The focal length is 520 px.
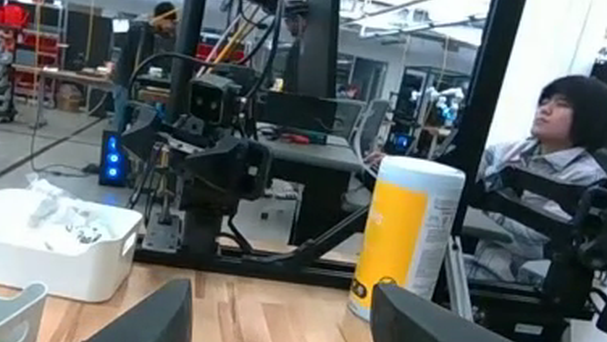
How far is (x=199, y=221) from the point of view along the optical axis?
75.7 centimetres

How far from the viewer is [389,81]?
15.054 ft

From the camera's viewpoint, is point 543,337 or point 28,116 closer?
point 543,337

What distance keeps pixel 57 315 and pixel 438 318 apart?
21.54 inches

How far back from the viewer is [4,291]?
0.55 meters

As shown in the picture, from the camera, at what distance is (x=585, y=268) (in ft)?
3.01

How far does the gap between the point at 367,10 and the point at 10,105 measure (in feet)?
10.44

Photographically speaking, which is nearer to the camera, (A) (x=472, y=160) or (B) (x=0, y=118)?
(A) (x=472, y=160)

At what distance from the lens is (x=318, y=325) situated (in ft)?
2.14

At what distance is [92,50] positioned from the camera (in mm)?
4461

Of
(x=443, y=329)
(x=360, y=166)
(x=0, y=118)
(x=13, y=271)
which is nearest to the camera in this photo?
(x=443, y=329)

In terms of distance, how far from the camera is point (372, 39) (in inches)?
178.09

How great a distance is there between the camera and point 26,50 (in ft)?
14.35

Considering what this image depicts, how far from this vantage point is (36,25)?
4.31m

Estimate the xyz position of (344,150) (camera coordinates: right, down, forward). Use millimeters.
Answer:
(99, -49, 1352)

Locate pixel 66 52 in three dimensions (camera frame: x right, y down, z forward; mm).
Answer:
(-2075, -1046, 4437)

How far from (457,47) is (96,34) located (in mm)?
3060

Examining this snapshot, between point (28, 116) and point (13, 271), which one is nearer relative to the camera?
point (13, 271)

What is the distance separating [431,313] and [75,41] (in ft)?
16.16

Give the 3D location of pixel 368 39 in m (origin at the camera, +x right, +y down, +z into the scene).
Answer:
(0.520, -1.079, 4.522)

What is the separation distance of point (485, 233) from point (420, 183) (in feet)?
1.68

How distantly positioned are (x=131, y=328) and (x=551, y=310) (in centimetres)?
97.8

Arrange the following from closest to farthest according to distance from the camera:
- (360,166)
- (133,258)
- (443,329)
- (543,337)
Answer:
1. (443,329)
2. (133,258)
3. (543,337)
4. (360,166)
